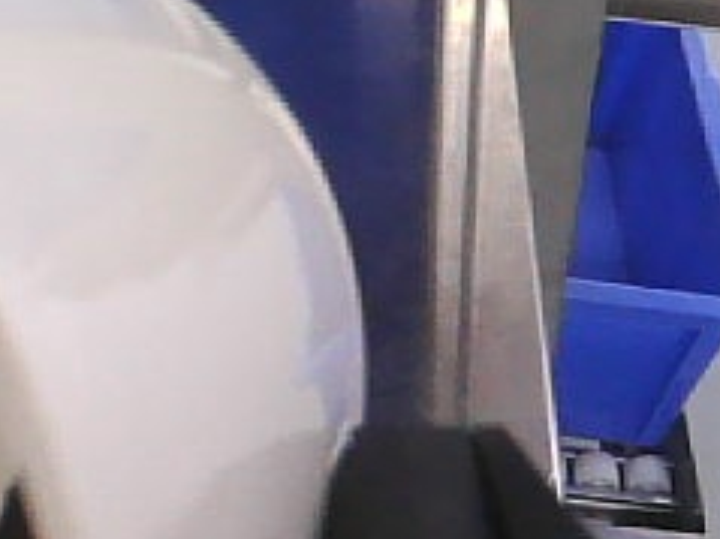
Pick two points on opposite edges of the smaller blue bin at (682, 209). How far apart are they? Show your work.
Physical span ≈ 28.2 cm
Endpoints: (647, 444), (706, 60)
Apparent span = √((706 - 647)² + (444 - 60)²) = 389 px
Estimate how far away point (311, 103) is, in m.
0.467
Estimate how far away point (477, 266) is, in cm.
40.3
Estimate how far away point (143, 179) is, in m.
0.096
